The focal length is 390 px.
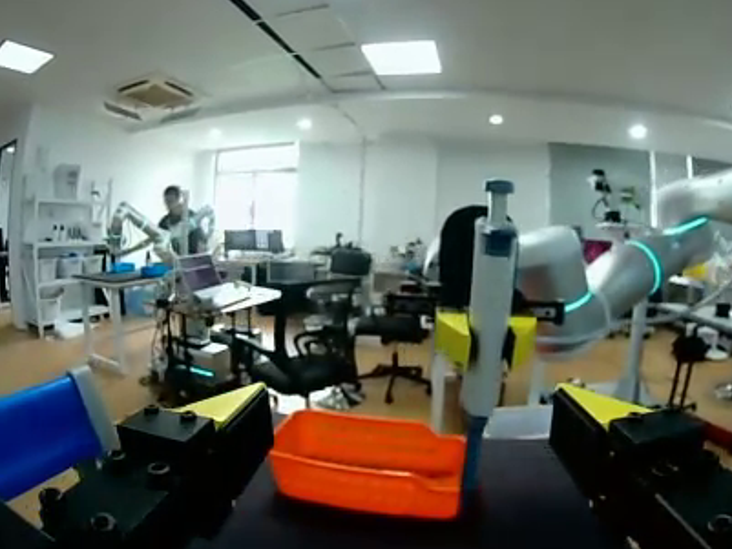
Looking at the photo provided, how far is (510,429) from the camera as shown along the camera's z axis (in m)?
1.72

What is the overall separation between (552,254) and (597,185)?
195.0 centimetres

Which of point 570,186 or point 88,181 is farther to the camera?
point 570,186

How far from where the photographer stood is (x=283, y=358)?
66.23 inches

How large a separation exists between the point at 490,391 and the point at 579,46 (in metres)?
3.13

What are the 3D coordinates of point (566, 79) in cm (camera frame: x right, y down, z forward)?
(182.1, -179.9, 289.5)

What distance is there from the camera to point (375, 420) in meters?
0.60

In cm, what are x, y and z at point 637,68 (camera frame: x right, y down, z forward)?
(226.8, -173.8, 233.5)

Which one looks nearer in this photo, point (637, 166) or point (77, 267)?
point (77, 267)

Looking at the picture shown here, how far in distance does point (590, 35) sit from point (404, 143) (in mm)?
3208

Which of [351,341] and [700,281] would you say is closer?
[351,341]

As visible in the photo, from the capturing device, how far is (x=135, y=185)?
4629mm

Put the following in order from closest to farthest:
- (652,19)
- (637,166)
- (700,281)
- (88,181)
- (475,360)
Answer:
1. (475,360)
2. (652,19)
3. (700,281)
4. (88,181)
5. (637,166)

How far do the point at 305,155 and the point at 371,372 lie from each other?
356.7cm

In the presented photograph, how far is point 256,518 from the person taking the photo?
0.45 meters

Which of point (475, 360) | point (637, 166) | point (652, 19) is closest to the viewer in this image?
point (475, 360)

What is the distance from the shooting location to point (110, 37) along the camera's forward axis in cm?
205.5

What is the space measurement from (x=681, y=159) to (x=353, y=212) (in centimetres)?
517.5

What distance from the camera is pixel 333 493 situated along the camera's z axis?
19.12 inches

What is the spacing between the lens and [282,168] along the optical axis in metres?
5.49

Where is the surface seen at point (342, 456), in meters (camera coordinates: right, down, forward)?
(-0.047, 0.314, 0.616)

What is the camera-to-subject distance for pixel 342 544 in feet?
1.35

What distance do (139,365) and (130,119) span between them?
126.29 inches
